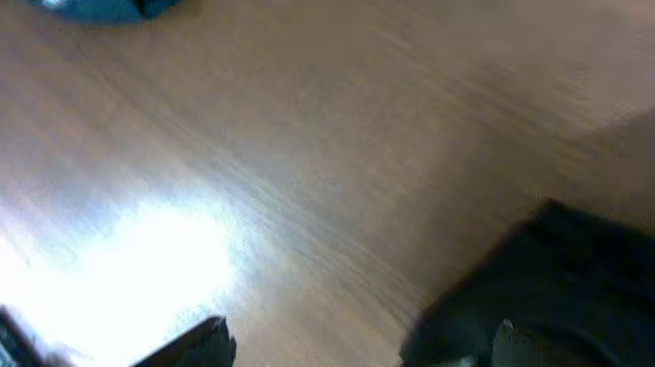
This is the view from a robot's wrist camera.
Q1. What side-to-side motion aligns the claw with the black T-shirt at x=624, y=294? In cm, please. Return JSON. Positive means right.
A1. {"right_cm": 15.1}

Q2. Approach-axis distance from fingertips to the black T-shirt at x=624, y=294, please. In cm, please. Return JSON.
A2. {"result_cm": 10.5}

